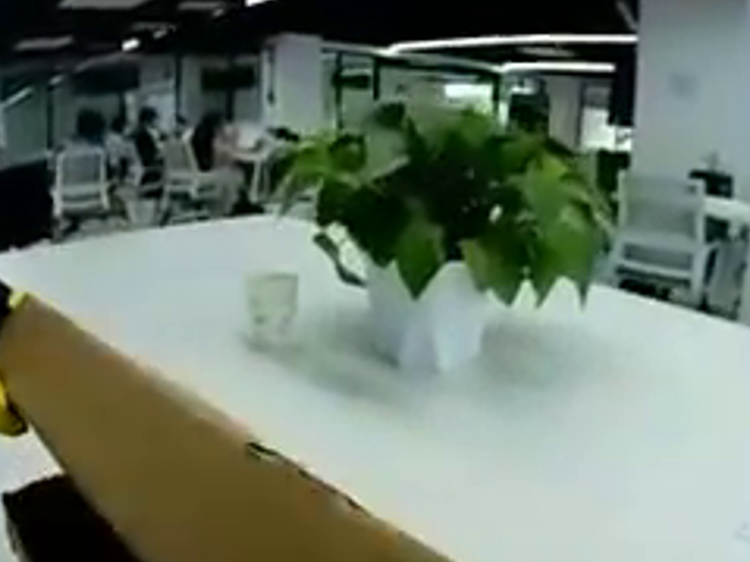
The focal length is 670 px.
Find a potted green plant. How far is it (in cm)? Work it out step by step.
Position in the image: (462, 208)
Edges: (390, 105), (493, 296)
Apparent size = √((493 − 390)² + (296 − 105)²) = 217 px
Actual size ≈ 22.4 cm
Depth = focal length × actual size / apparent size = 670 × 22.4 / 217 = 69.2 cm
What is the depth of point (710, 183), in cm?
459.1
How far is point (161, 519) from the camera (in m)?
0.15
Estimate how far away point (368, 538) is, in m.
0.12
